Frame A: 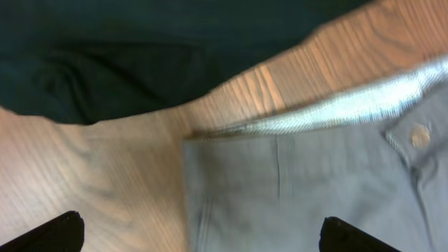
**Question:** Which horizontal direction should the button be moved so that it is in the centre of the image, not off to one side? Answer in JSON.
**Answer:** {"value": "left"}

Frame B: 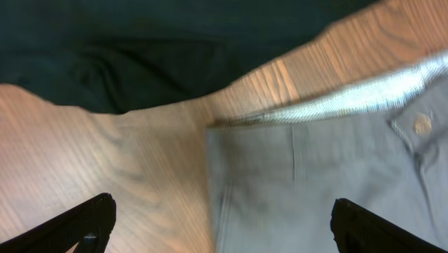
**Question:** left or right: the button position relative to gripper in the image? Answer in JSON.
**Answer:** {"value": "right"}

